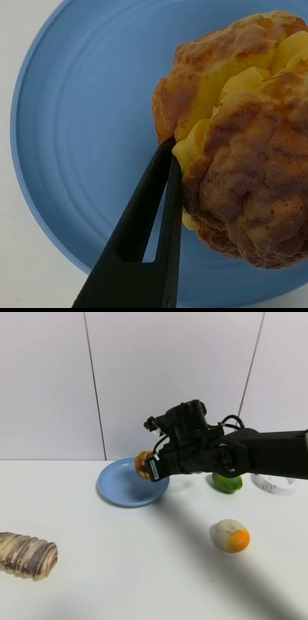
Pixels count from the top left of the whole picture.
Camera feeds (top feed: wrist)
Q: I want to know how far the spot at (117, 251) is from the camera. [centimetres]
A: About 8.9cm from the camera.
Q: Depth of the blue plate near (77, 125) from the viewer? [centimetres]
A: Maybe 23.1cm.
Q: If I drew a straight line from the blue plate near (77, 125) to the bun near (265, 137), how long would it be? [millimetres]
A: Approximately 153mm.
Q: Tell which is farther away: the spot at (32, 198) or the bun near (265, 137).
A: It's the spot at (32, 198).
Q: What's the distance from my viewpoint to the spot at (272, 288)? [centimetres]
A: The spot at (272, 288) sits about 17.9cm away.
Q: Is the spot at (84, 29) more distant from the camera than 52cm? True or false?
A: false
